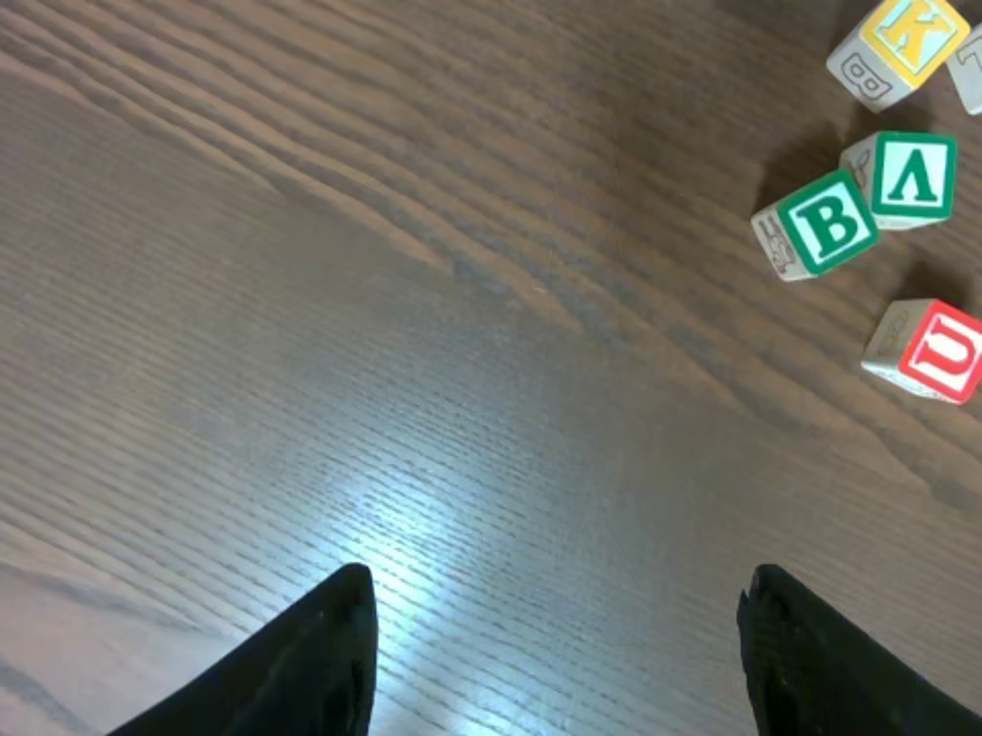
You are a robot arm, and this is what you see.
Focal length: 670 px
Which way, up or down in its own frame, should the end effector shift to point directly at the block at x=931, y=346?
down
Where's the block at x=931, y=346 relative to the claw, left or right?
right
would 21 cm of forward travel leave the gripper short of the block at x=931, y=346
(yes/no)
no
